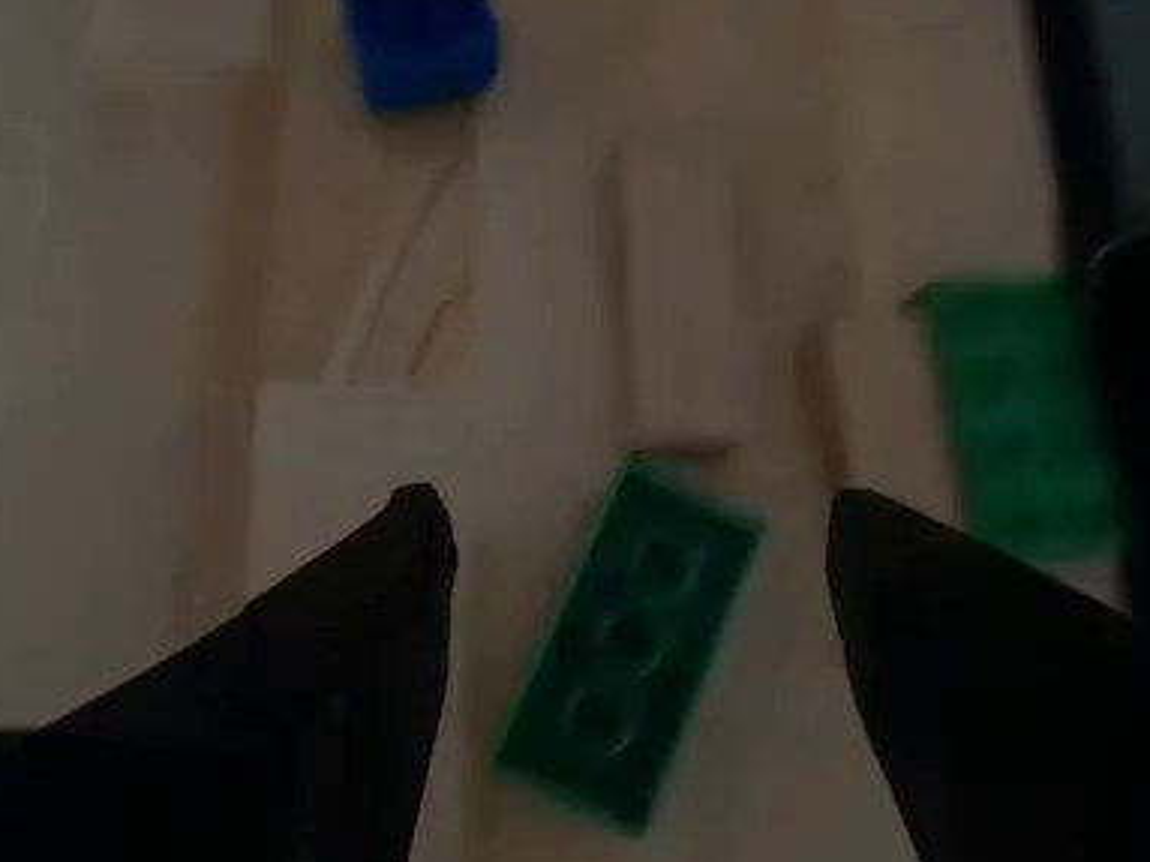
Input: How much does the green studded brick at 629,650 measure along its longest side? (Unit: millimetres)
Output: 63 millimetres
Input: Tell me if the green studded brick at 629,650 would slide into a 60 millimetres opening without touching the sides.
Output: yes
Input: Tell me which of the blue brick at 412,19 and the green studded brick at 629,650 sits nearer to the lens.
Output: the green studded brick
